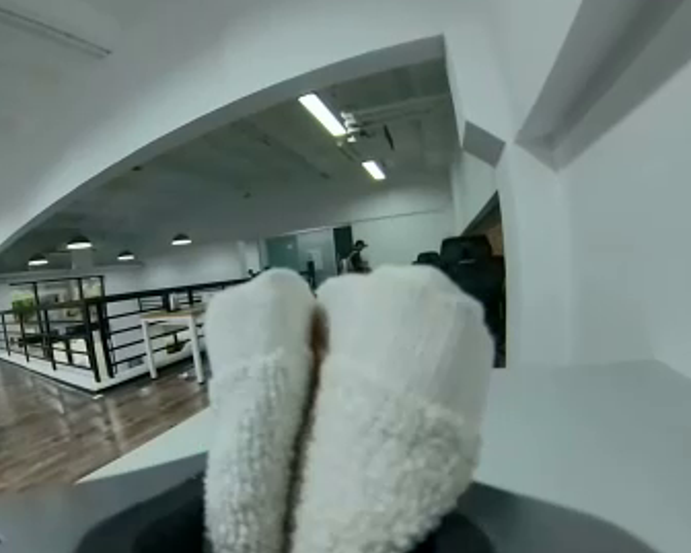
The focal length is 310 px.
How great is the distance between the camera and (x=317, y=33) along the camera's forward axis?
5.112 feet

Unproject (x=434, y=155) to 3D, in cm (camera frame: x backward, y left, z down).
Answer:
(-527.7, -158.9, -211.9)

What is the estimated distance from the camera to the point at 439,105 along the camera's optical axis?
3390 millimetres

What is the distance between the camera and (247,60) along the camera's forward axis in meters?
1.707

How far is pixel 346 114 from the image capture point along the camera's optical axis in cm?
348.9

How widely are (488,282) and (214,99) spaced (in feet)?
7.059

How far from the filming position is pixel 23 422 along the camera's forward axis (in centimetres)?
165.2

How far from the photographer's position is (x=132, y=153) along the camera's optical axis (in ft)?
6.784

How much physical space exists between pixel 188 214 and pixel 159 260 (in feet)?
3.226

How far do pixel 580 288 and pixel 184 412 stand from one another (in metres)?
2.641

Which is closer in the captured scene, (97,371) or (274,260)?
(97,371)

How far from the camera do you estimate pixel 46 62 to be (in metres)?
2.030

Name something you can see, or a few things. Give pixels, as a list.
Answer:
- white cloth (344, 426)

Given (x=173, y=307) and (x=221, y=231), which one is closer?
(x=173, y=307)

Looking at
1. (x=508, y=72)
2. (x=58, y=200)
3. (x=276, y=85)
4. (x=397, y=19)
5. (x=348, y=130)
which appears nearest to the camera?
(x=508, y=72)

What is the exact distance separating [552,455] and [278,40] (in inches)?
87.54

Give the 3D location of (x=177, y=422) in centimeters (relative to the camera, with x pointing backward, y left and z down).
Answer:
(-195.5, 123.8, 109.9)

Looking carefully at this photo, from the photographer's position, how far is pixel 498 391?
1.833ft
